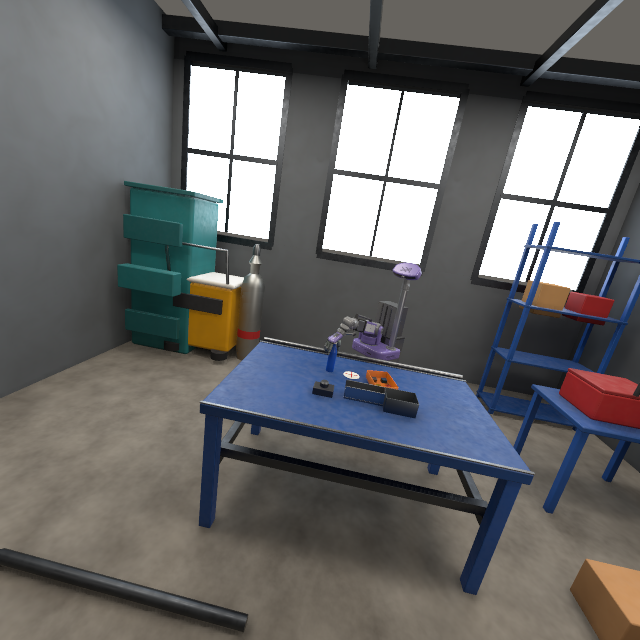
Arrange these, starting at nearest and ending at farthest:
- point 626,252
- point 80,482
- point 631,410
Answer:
point 80,482 → point 631,410 → point 626,252

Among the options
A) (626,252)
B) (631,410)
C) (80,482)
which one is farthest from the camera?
(626,252)

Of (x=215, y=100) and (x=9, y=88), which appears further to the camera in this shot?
(x=215, y=100)

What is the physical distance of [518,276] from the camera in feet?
11.521

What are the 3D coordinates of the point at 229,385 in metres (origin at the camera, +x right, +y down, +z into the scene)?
(-0.508, 0.367, 1.726)

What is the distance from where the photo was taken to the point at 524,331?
4069 mm

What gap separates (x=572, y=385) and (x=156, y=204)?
4235 mm

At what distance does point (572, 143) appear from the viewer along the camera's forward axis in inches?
137.01

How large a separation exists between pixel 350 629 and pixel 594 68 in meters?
5.026

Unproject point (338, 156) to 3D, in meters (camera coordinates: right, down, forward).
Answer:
(0.230, -2.036, 3.833)

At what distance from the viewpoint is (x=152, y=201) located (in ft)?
11.001

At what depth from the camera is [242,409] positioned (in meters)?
1.513

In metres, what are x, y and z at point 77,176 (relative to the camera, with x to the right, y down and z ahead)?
(-2.227, -1.318, 2.826)

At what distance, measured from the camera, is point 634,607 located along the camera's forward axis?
1.453 metres

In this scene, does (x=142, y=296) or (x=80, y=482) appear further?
(x=142, y=296)

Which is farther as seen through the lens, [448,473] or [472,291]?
[472,291]

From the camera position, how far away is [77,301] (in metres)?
3.067

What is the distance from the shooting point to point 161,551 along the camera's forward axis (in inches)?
62.64

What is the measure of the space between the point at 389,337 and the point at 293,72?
3.373 m

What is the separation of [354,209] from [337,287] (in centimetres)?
103.4

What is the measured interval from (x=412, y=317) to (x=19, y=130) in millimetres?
4233

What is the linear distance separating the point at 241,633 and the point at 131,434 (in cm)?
158.6

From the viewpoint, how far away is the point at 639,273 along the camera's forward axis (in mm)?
3290
